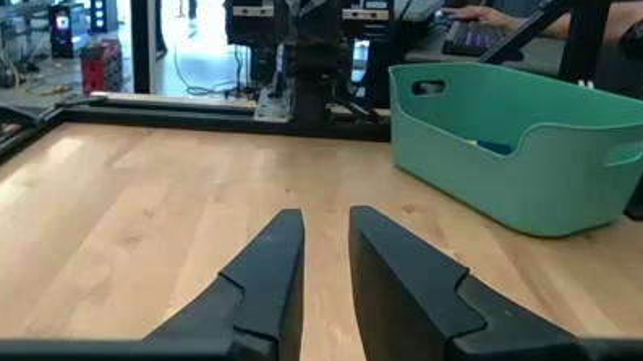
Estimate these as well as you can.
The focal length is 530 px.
Question: Tell me the distance between the surface at (x=575, y=16) and the surface at (x=305, y=313).
Answer: Looks like 57.7 centimetres.

Question: how far the surface at (x=164, y=348) from the surface at (x=496, y=109)
Answer: I get 73.0 centimetres.

Question: How far away from the viewer does the surface at (x=392, y=254) sit?
Answer: Looks like 8.3 centimetres.

Question: Along the viewing direction, how far away is the surface at (x=305, y=313)?
Answer: Maybe 38.6 centimetres.

Question: Is the surface at (x=575, y=16) or the surface at (x=164, y=348) the nearer one?
Answer: The surface at (x=164, y=348), I think.

Question: how far away is the surface at (x=496, y=109) from the camera in this shot
Answer: 71.7 centimetres.

Question: How distant is the surface at (x=392, y=254) from the surface at (x=46, y=86)?
Answer: Somewhere around 440.4 centimetres.

